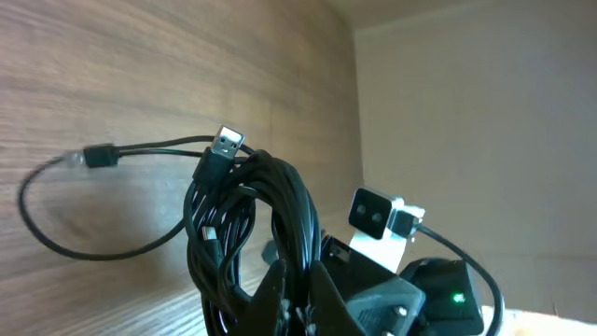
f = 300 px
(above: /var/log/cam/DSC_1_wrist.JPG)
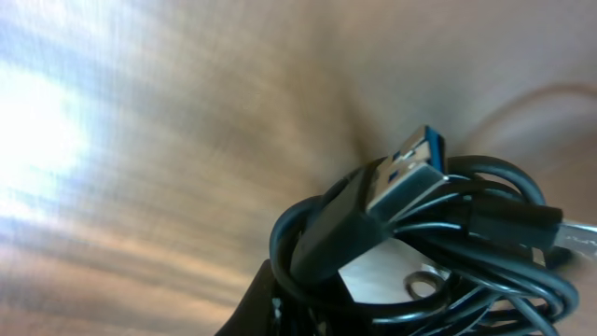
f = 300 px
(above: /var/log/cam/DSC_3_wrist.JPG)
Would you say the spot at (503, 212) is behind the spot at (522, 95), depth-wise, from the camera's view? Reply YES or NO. NO
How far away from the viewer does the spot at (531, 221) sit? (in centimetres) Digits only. 7.6
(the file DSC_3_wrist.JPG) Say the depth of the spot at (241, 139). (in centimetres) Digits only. 11.6
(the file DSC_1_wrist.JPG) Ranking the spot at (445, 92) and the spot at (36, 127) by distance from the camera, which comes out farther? spot at (445, 92)
